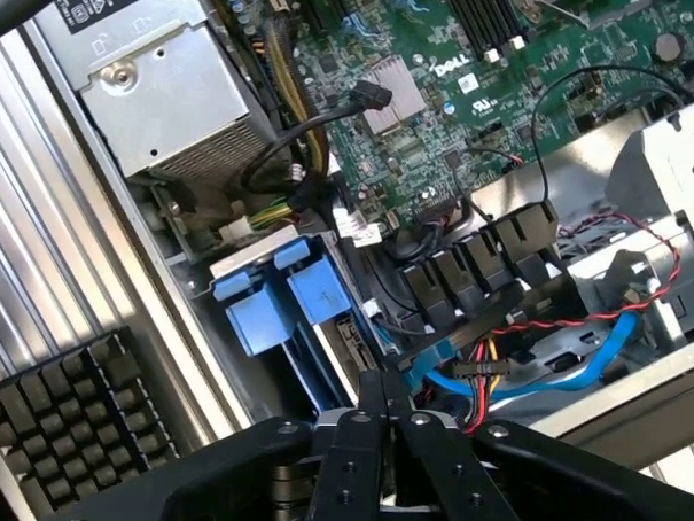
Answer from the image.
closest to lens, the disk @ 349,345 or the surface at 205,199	The disk @ 349,345.
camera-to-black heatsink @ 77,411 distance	336 millimeters.
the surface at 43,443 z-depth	340 millimeters.
